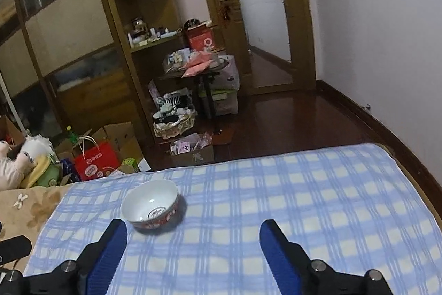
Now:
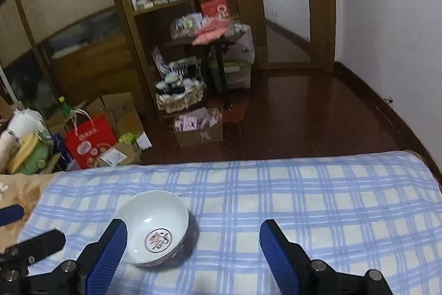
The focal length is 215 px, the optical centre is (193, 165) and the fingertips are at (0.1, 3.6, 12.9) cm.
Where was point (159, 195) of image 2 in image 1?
[158, 182]
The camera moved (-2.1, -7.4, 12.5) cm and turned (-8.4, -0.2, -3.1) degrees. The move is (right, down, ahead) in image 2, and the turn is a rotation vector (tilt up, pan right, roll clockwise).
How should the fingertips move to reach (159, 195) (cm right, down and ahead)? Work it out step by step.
Match in image 1: (158, 182)
Lens distortion: small
Without the rotation = (158, 182) rotated by (8.4, 0.2, 3.1) degrees = (159, 149)
Shift in y = 149 - 195 = -46 px
Pixels from centre = 149 - 165 = -16 px
Depth = (focal length · move down - pixels from centre · move ahead) / shift = (215 · (-7.4) - (-16) · 12.5) / (-46) = (-1591 - (-200)) / (-46) = -1391 / (-46) = 30.2 cm
Right of the camera = (x - centre x) · depth / focal length = (159 - 193) · 30.2 / 215 = -4.8 cm
Down from the camera = (y - centre y) · depth / focal length = (195 - 165) · 30.2 / 215 = 4.2 cm
Offset = (right, down, depth) - fingertips = (-4.8, 4.2, 30.2) - (0.1, 3.6, 12.9) = (-4.9, 0.6, 17.3) cm
Would the fingertips close on that exact spot? no
